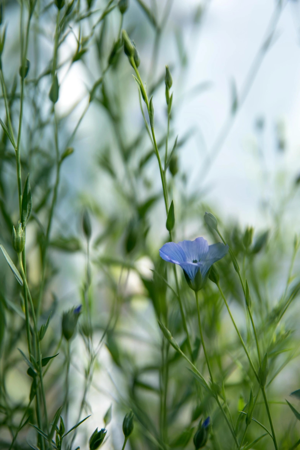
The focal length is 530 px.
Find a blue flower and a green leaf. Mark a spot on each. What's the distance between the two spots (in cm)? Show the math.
Blue flower: at (194, 258), depth ≈ 19.7 cm
Green leaf: at (26, 203), depth ≈ 19.2 cm
Offset in the image plane ≈ 6.5 cm
Depth offset = 19.7 - 19.2 = 0.5 cm
Total distance = sqrt(offset in the image plane^2 + depth offset^2) = sqrt(6.5^2 + 0.5^2) = 6.5 cm
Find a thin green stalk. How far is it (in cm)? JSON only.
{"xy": [238, 333], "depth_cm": 17.2}
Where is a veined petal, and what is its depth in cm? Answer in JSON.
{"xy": [194, 249], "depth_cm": 19.0}
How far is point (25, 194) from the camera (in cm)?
19.2
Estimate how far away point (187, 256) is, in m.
0.192
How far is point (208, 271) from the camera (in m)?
0.186
